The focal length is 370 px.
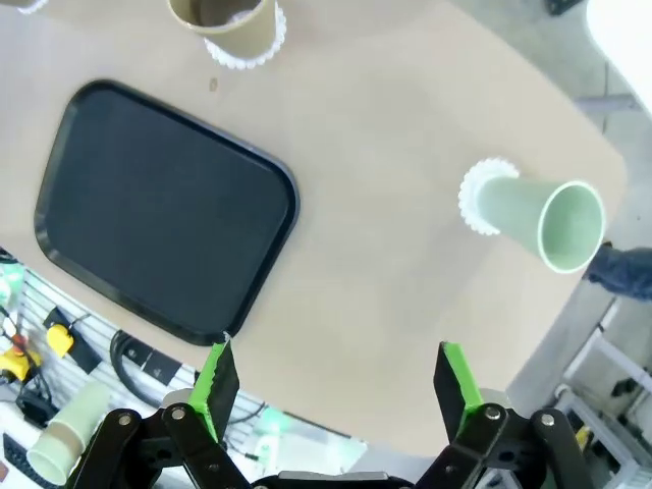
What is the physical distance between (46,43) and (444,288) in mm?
659

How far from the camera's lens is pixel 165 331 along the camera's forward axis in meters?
0.462

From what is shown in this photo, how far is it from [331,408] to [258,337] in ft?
0.524

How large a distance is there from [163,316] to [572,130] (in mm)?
621

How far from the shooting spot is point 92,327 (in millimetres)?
618

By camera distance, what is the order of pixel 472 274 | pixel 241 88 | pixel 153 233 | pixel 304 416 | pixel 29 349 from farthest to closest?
pixel 29 349
pixel 304 416
pixel 472 274
pixel 153 233
pixel 241 88

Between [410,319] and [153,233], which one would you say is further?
[410,319]

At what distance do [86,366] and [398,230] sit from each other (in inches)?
26.66

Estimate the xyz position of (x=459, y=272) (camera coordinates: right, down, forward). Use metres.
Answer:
(0.171, 0.024, 0.471)

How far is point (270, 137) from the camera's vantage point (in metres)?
0.408

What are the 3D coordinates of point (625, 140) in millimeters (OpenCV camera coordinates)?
(1468, -571, 1366)

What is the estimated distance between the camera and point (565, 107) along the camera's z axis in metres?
0.410

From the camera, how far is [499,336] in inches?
19.91

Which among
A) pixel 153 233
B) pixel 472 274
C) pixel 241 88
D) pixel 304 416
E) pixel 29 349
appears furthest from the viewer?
pixel 29 349

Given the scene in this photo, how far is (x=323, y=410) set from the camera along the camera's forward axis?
52.4 centimetres

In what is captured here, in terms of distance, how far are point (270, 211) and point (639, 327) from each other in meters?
2.413

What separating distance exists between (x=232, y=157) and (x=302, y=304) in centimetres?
20.2

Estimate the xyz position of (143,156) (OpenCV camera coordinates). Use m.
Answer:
(-0.229, -0.119, 0.400)

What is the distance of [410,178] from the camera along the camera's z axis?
43.1 centimetres

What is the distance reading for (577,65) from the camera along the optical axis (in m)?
1.223

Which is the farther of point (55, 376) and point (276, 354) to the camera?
point (55, 376)

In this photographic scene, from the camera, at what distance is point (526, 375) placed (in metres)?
1.651
